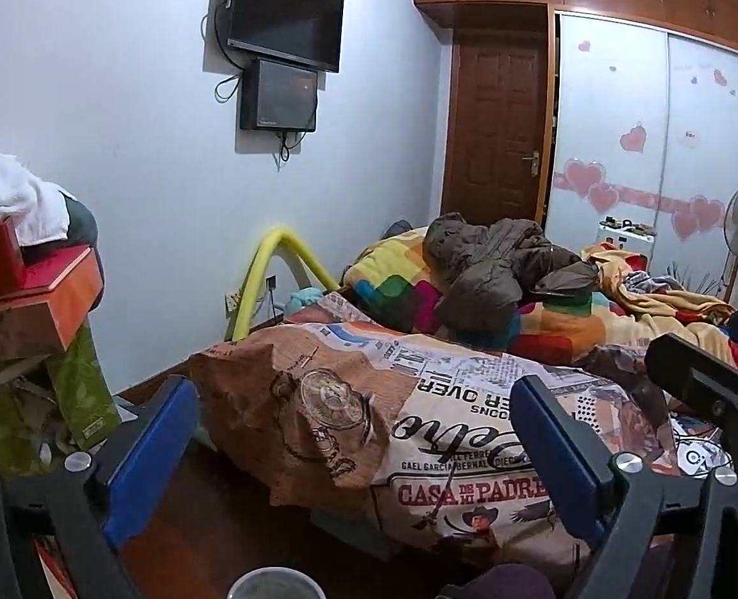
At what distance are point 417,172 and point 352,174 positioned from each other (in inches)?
39.84

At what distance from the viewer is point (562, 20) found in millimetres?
1882

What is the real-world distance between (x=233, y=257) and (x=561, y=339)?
1.25 metres

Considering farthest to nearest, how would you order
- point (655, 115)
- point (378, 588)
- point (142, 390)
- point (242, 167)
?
point (655, 115) → point (242, 167) → point (142, 390) → point (378, 588)

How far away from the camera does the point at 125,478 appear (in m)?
0.08

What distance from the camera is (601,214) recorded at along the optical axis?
2.22 meters

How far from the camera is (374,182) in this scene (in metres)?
2.43

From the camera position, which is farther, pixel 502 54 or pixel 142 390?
pixel 502 54

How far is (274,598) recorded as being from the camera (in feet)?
2.17

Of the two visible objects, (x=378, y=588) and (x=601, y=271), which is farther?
(x=601, y=271)

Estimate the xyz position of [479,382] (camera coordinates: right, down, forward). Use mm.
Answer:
(232, 175, 792)

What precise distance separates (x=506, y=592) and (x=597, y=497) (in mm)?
441

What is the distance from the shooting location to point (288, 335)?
0.83 meters

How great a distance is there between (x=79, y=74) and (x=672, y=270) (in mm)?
3192

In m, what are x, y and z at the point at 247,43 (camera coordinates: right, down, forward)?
(-0.435, -0.923, 1.157)

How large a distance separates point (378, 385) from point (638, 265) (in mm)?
1125

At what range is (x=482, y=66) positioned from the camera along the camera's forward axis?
281.5 cm

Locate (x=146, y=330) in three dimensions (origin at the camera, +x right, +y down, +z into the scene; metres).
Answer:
(-0.795, 0.125, 1.253)

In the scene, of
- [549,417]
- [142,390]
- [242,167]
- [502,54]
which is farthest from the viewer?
[502,54]

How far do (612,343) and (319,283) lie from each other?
152.9 cm

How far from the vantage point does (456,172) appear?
3.25 m

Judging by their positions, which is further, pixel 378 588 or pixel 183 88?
pixel 183 88

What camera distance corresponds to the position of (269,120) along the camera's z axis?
4.570ft
